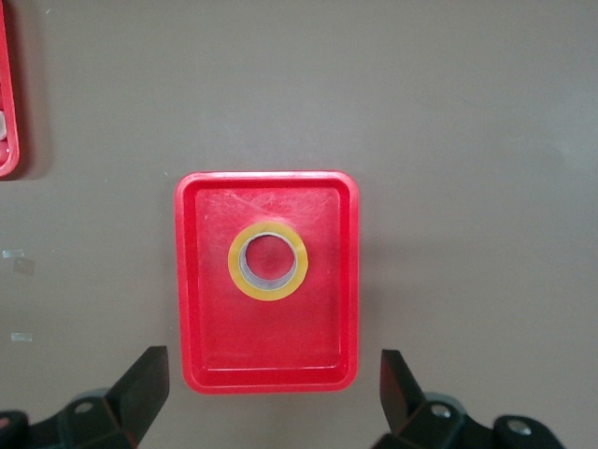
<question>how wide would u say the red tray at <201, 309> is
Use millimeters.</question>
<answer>267 millimeters.</answer>
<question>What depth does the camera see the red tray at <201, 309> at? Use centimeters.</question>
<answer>56.1 centimeters.</answer>
